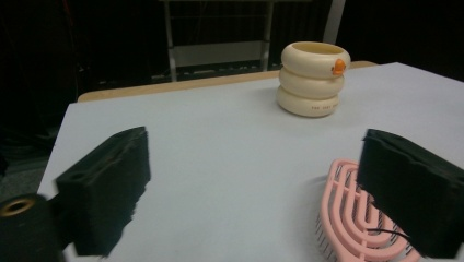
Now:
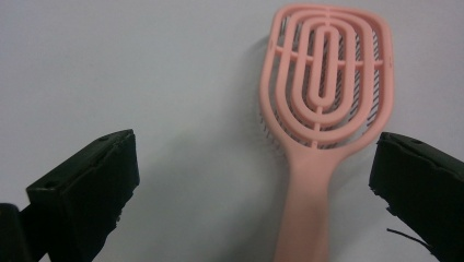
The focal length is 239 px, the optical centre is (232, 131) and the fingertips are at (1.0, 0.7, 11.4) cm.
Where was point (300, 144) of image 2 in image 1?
[350, 253]
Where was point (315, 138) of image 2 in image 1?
[363, 251]
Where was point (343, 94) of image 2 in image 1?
[384, 225]
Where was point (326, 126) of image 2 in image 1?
[371, 245]
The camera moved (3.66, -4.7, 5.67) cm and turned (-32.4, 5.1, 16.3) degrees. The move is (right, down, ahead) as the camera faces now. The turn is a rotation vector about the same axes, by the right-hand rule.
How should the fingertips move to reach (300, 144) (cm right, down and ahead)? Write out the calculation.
In image 1: (350, 253)
Lens distortion: small
Without the rotation = (350, 253) rotated by (32.4, -5.1, -16.3) degrees = (325, 78)
Shift in y = 78 − 144 = -66 px
Pixels from centre = 78 − 131 = -53 px
Depth = (focal length × move down − pixels from centre × move ahead) / shift = (239 × (-4.7) − (-53) × 5.67) / (-66) = (-1123.3 − (-300.51)) / (-66) = -822.79 / (-66) = 12.5 cm
Right of the camera = (x − centre x) × depth / focal length = (300 − 232) × 12.5 / 239 = 3.6 cm
Down from the camera = (y − centre y) × depth / focal length = (144 − 131) × 12.5 / 239 = 0.7 cm
From the fingertips = (right, down, depth) − fingertips = (3.6, 0.7, 12.5) − (1.0, 0.7, 11.4) = (2.6, 0.0, 1.1) cm
Would closing now pinch that exact spot? maybe
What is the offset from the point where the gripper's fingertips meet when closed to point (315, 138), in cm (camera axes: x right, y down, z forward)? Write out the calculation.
In image 1: (363, 251)
Lens distortion: small
Without the rotation = (363, 251) rotated by (32.4, -5.1, -16.3) degrees = (336, 73)
Shift in y = 73 − 138 = -65 px
Pixels from centre = 73 − 131 = -58 px
Depth = (focal length × move down − pixels from centre × move ahead) / shift = (239 × (-4.7) − (-58) × 5.67) / (-65) = (-1123.3 − (-328.86)) / (-65) = -794.44 / (-65) = 12.2 cm
Right of the camera = (x − centre x) × depth / focal length = (315 − 232) × 12.2 / 239 = 4.2 cm
Down from the camera = (y − centre y) × depth / focal length = (138 − 131) × 12.2 / 239 = 0.4 cm
From the fingertips = (right, down, depth) − fingertips = (4.2, 0.4, 12.2) − (1.0, 0.7, 11.4) = (3.2, -0.3, 0.8) cm
Would closing now pinch that exact spot? maybe
